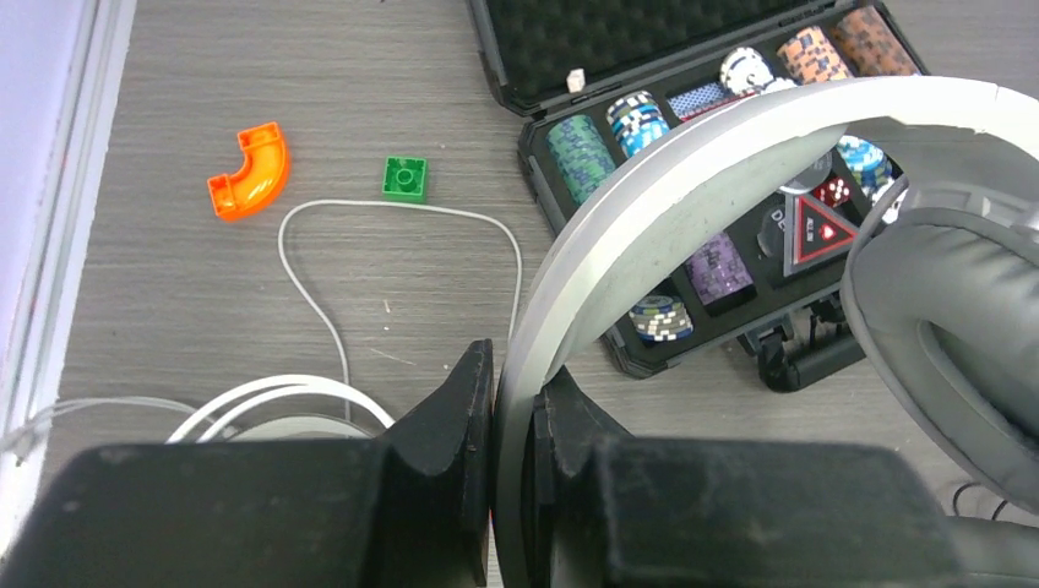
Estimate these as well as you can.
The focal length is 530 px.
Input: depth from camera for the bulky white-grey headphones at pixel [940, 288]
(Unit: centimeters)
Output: In camera coordinates, the bulky white-grey headphones at pixel [940, 288] has a depth of 13.6 centimeters.
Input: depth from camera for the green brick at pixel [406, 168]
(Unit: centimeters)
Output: In camera coordinates, the green brick at pixel [406, 168] has a depth of 42.2 centimeters.
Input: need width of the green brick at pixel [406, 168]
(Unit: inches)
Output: Measured across, the green brick at pixel [406, 168] comes to 1.3 inches.
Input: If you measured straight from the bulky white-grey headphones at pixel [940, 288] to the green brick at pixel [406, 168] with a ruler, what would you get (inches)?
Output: The straight-line distance between the bulky white-grey headphones at pixel [940, 288] and the green brick at pixel [406, 168] is 14.3 inches.
